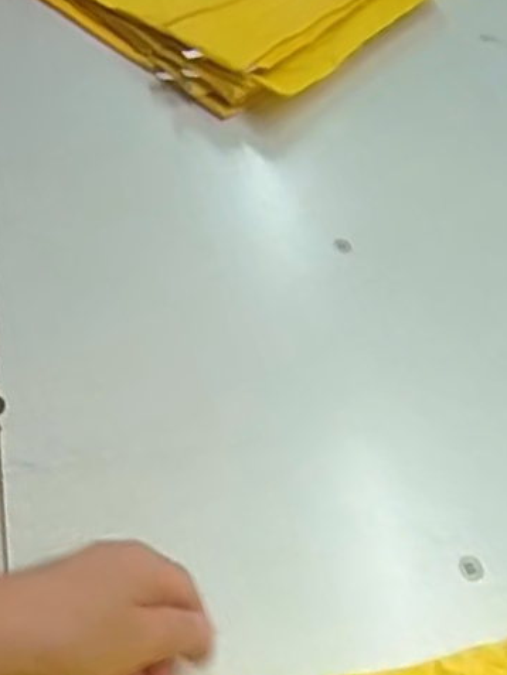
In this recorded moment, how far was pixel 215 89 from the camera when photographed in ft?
2.41

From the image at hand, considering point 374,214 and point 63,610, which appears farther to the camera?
point 374,214

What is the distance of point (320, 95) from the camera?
2.462 feet

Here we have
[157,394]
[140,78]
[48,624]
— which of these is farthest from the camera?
[140,78]

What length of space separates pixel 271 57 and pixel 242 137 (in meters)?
0.07

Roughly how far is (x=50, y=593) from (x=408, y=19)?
63.0cm

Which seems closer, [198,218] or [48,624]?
[48,624]

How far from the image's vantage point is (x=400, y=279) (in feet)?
2.18

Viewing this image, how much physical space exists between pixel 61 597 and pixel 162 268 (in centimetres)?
28.2

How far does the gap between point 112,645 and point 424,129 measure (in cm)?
49.0

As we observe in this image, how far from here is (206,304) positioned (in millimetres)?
630

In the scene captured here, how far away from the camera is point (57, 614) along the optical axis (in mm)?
404

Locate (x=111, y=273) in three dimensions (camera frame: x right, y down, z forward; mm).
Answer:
(-99, -45, 639)

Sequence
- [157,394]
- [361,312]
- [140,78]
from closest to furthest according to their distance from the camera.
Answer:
[157,394] < [361,312] < [140,78]

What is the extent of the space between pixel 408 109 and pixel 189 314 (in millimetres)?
282

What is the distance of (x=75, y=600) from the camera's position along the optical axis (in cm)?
41.2

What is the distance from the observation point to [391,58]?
79.8 centimetres

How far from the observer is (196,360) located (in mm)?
602

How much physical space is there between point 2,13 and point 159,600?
1.848ft

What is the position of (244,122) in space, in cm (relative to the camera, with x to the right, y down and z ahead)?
(-0.7, -17.5, 73.6)

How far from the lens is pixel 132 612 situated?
42.8 cm

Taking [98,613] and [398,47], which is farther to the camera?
[398,47]

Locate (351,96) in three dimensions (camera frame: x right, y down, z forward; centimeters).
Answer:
(8.3, -20.3, 76.1)
